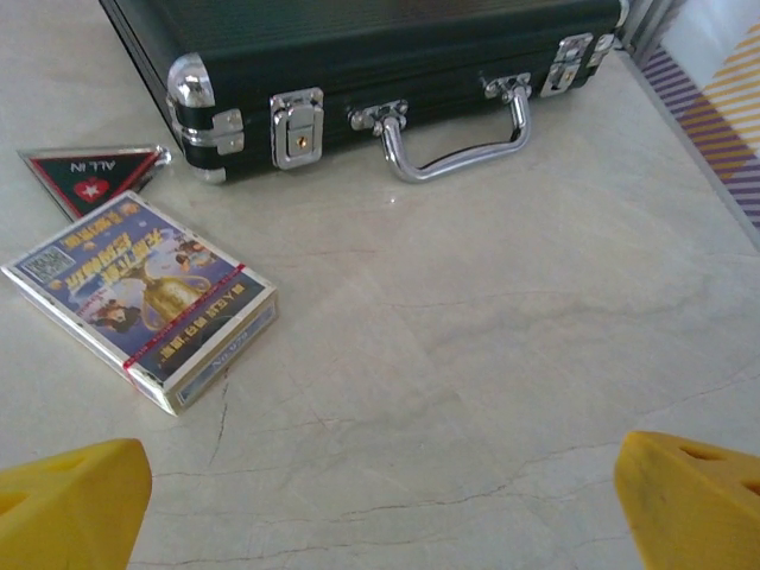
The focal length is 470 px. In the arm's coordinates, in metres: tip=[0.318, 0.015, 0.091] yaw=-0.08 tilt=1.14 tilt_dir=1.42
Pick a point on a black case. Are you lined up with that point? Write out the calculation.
Black case: at (358, 61)
Spot straight below the gripper: (346, 541)
Gap right in the image ≈ -0.007 m (measured parallel to the ground, though from here the point appears right of the landing spot)
Gap up in the image ≈ 0.197 m
Image right, in the arm's axes = (cos(yaw), sin(yaw)) = (cos(-0.08), sin(-0.08)) = (0.997, -0.080)
Image up, in the arm's axes = (-sin(yaw), cos(yaw)) = (0.080, 0.997)
Move = gap right × image right + gap up × image up = -0.007 × (0.997, -0.080) + 0.197 × (0.080, 0.997) = (0.009, 0.197) m
New position = tip + move = (0.318, 0.015) + (0.009, 0.197) = (0.327, 0.212) m
Distance to move = √(0.009² + 0.197²) = 0.197 m
Lined up (within 0.02 m)? 0.197 ≥ 0.02, so no
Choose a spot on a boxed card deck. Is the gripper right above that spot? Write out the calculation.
Boxed card deck: at (149, 298)
Spot straight below the gripper: (346, 541)
Gap right in the image ≈ -0.080 m
Gap up in the image ≈ 0.078 m
Image right, in the arm's axes = (cos(yaw), sin(yaw)) = (cos(-0.08), sin(-0.08)) = (0.997, -0.080)
Image up, in the arm's axes = (-sin(yaw), cos(yaw)) = (0.080, 0.997)
Move = gap right × image right + gap up × image up = -0.080 × (0.997, -0.080) + 0.078 × (0.080, 0.997) = (-0.074, 0.084) m
New position = tip + move = (0.318, 0.015) + (-0.074, 0.084) = (0.244, 0.099) m
Distance to move = √((-0.074)² + 0.084²) = 0.112 m
Lined up (within 0.02 m)? 0.112 ≥ 0.02, so no
